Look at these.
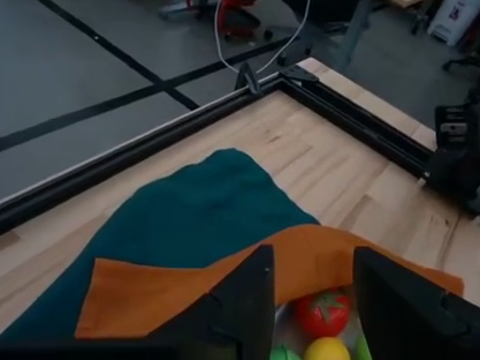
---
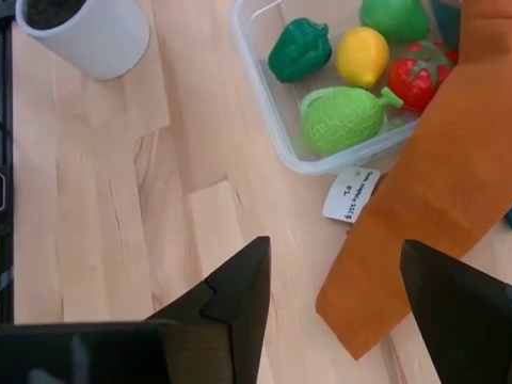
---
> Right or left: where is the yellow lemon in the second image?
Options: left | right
right
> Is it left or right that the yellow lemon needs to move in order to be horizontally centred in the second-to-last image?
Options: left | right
left
